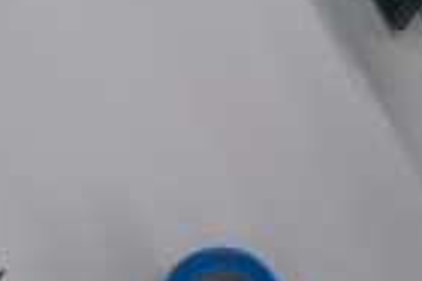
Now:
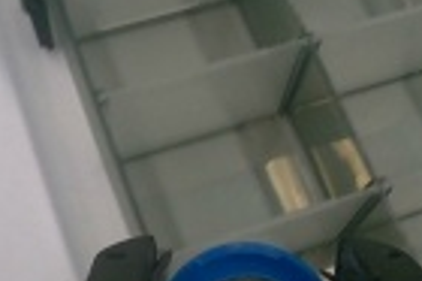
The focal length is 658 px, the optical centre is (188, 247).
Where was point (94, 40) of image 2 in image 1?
out of view
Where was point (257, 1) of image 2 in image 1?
out of view
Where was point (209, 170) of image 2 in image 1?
out of view
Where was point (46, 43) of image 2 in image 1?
out of view
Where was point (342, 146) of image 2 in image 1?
out of view
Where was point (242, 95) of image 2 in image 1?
out of view
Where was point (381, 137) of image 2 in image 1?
out of view
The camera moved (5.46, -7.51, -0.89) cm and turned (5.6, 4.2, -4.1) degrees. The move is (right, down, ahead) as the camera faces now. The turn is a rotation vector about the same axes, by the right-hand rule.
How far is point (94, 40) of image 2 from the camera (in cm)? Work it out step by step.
In image 1: out of view, so can't triangulate
Depth: about 22.9 cm
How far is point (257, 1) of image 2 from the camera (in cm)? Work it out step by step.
In image 1: out of view, so can't triangulate
Depth: about 21.5 cm
